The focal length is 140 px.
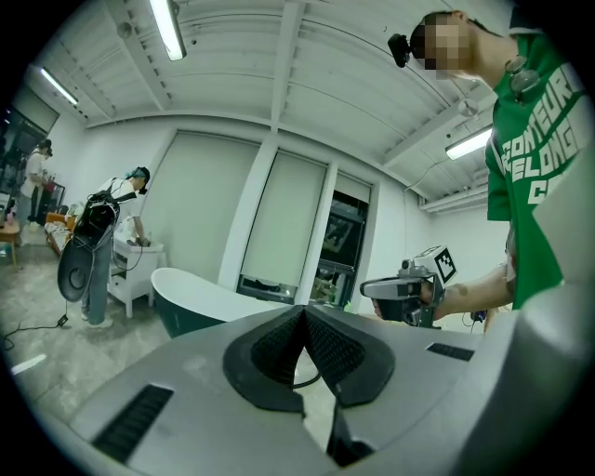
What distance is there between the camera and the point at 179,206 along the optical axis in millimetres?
1586

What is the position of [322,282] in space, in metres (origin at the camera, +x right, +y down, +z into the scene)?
(0.344, 0.669, 2.043)

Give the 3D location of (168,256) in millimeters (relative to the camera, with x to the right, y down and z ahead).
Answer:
(-1770, 252, 1505)

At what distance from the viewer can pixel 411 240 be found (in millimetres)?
2063

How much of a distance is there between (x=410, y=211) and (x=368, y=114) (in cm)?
175.6

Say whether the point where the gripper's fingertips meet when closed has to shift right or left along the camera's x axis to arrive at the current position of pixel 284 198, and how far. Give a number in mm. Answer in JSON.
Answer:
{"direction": "left", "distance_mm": 215}

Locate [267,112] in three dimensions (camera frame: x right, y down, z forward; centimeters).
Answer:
(-43.0, -168.8, 151.4)

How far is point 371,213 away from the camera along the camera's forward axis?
81.73 inches

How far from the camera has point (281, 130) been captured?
1746mm

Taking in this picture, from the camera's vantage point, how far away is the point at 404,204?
210.2 cm

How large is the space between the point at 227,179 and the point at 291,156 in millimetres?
993

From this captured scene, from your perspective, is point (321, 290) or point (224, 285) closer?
point (224, 285)

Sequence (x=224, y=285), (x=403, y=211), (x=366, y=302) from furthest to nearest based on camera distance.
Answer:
(x=403, y=211) → (x=366, y=302) → (x=224, y=285)

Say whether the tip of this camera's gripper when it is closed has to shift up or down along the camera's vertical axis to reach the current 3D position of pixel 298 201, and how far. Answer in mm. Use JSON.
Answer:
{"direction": "up", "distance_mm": 559}

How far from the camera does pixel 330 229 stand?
2102 millimetres

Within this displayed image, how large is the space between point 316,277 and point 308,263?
38.6cm

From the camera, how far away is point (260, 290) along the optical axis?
1.858 meters

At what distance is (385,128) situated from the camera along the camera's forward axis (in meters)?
1.366

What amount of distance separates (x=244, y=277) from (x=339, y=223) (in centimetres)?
160.7

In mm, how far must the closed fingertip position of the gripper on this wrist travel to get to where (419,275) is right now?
225

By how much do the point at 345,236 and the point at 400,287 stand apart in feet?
6.648

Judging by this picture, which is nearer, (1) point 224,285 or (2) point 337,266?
(1) point 224,285

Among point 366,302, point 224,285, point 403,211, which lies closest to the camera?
point 224,285

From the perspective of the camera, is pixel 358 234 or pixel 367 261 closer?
pixel 367 261

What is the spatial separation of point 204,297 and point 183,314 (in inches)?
19.45

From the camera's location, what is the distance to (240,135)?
67.47 inches

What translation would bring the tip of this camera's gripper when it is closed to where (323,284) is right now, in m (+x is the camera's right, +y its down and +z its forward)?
(0.352, 0.660, 1.934)
